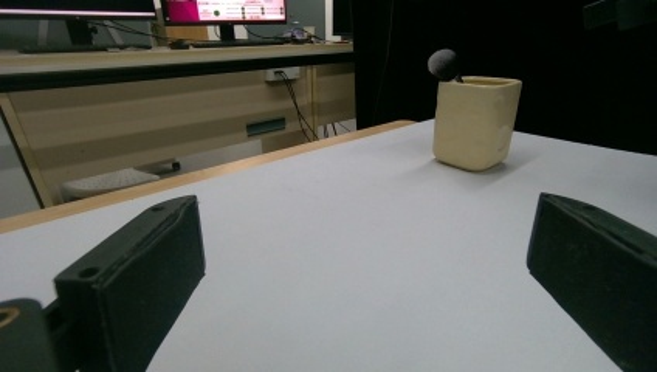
Which object, the cup @ (474, 123) or the surface at (414, 313), has more distance to the camera? The cup @ (474, 123).
Find the depth of the surface at (183, 53). No need to be exact. 1195 mm.
If you stretched a string from the surface at (414, 313) straight to the cup @ (474, 123), how long would it be? No need to be exact. 273 mm.
So how far is the surface at (174, 70) from the surface at (183, 53)? No need to be exact. 238 mm.
closer to camera: the surface at (318, 239) or the surface at (55, 56)? The surface at (318, 239).
I'm trying to figure out how much farther back the surface at (290, 75) is than the surface at (174, 70). Any idea? No need to be exact. 555 mm.
What's the z-distance of the surface at (309, 113) from the camera? No need to be exact. 1703 mm.
